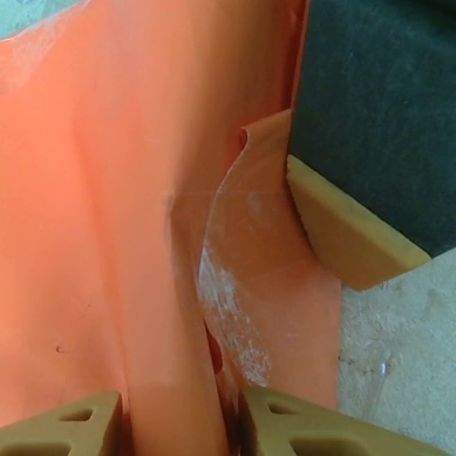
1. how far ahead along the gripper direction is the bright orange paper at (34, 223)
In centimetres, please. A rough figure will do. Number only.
4
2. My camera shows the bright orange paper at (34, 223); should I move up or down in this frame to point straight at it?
up
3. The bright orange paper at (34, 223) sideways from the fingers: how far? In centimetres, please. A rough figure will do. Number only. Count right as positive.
-4
